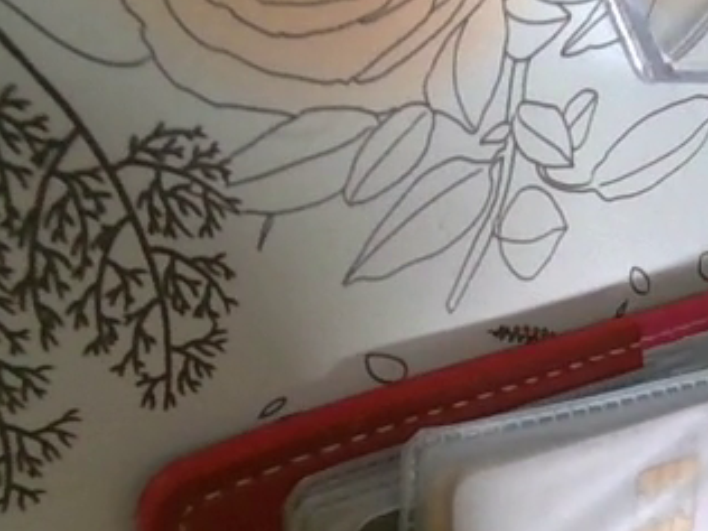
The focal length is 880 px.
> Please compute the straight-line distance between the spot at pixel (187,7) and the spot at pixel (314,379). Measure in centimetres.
Looks like 3 centimetres.
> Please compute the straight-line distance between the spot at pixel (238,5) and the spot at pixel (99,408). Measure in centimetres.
Looks like 3 centimetres.
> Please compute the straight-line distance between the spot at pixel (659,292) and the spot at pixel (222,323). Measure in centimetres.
Looks like 6 centimetres.
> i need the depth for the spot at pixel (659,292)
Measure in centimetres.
Somewhere near 10 centimetres.
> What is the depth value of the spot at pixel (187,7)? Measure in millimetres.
The spot at pixel (187,7) sits about 67 millimetres away.
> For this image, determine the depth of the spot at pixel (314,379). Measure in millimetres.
82 millimetres or so.
